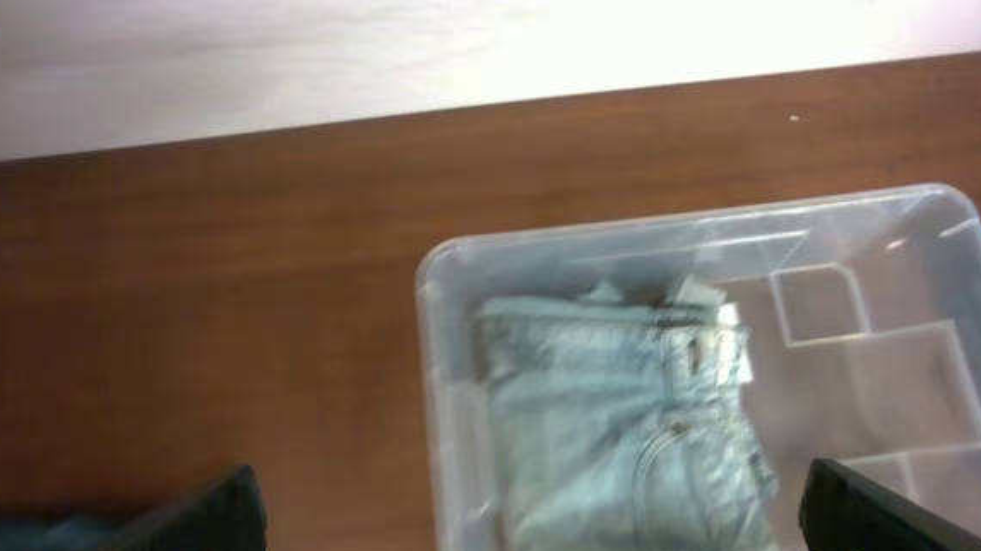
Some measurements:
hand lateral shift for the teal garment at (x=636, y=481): 0.074 meters to the right.
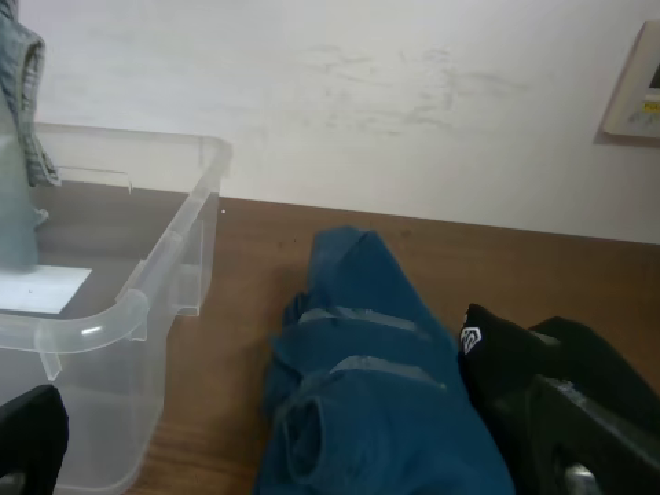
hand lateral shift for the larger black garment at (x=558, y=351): 0.192 meters to the right.
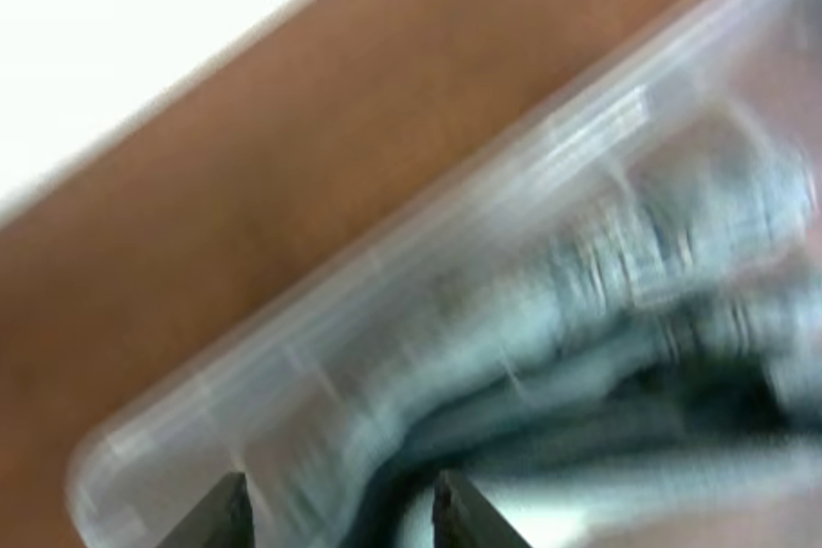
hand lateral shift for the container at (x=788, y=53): 0.254 meters to the right.
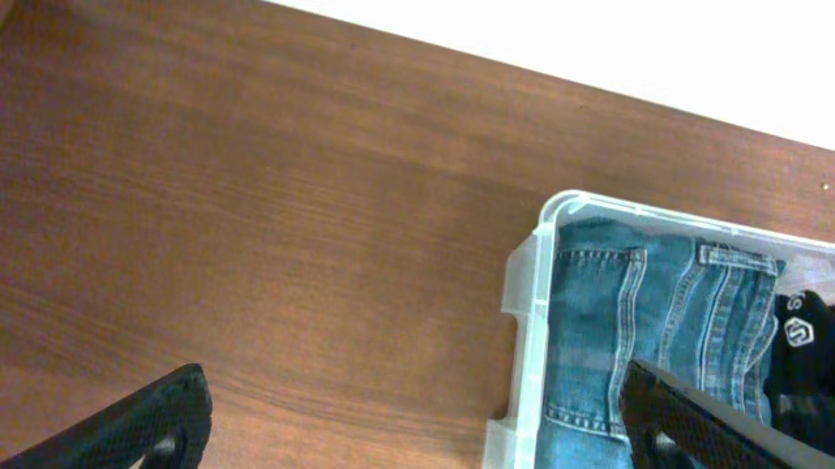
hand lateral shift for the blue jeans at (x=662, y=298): 0.188 meters to the right.
